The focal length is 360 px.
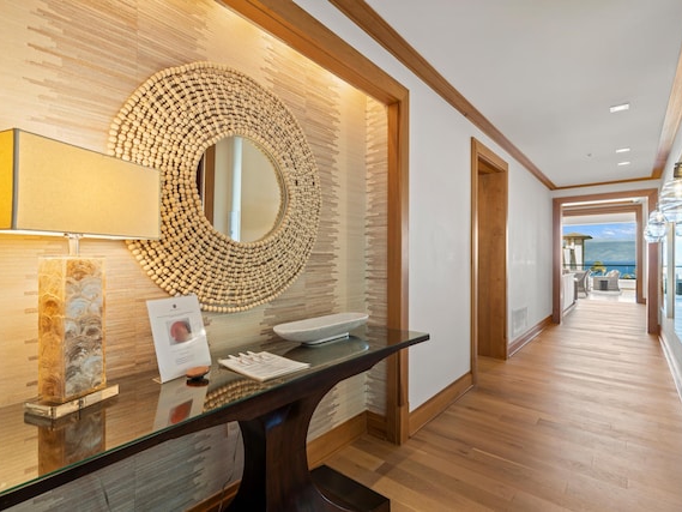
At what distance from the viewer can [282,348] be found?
1650 millimetres

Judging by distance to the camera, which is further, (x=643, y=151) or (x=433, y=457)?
(x=643, y=151)

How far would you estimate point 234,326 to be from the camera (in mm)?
1691

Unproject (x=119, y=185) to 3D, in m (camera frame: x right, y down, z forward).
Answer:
(-0.63, -0.20, 1.01)

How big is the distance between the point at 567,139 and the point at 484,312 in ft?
7.09

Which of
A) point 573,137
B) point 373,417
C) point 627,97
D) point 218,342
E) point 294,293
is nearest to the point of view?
point 218,342

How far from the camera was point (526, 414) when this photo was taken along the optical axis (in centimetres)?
284

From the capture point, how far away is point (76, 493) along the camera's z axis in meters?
1.18

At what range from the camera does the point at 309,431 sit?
2112 millimetres

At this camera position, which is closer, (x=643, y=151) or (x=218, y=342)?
(x=218, y=342)

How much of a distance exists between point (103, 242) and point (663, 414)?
3.89 m

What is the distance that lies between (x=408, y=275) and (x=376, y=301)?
0.28m

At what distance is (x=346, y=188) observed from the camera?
2.38 m

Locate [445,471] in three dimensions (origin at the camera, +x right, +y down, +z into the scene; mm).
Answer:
(596, 1239, 2090)

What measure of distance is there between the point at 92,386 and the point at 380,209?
188 centimetres

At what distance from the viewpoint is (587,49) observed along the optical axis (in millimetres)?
2377

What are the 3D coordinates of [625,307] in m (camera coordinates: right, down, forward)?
(6.74, 1.23, 8.79)

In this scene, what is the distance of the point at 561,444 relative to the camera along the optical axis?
7.85 feet

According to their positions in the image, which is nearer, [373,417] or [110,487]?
[110,487]

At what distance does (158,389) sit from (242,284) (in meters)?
0.64

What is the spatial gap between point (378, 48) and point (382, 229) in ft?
3.65

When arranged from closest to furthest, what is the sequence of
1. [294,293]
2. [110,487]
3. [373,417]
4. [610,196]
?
[110,487]
[294,293]
[373,417]
[610,196]

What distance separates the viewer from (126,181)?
1.03m
